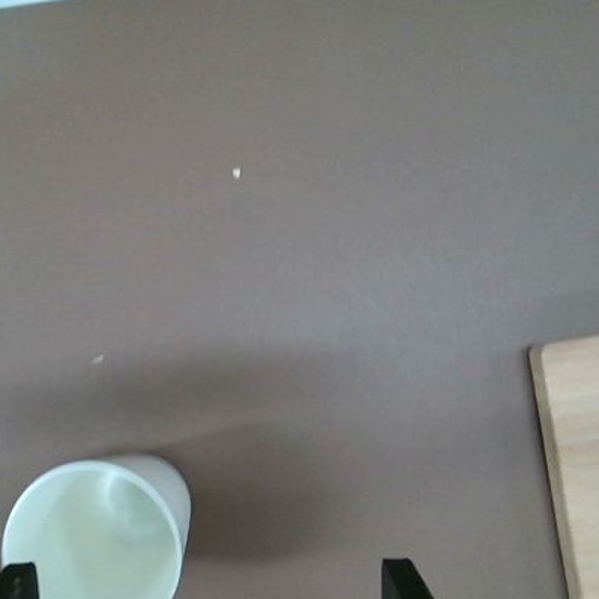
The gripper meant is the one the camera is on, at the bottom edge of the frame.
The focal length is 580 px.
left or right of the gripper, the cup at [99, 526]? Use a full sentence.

To grasp the cup at [99, 526], the jaws have to slide left.

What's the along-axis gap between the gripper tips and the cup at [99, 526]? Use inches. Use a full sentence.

The forward distance from the fingertips along the gripper's axis to the cup at [99, 526] is 5.3 inches.

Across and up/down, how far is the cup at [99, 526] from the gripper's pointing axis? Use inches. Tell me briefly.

Move the gripper 2.6 inches left and 1.7 inches down.

